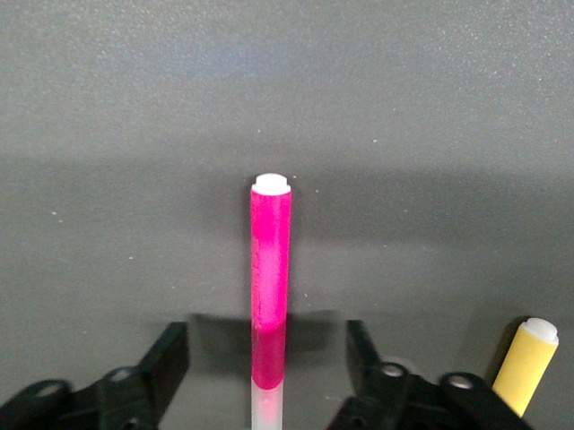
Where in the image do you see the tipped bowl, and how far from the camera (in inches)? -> not in this picture
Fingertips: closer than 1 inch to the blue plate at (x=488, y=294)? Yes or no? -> no blue plate visible
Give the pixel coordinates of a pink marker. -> (x=269, y=286)
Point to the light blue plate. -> no light blue plate in this image
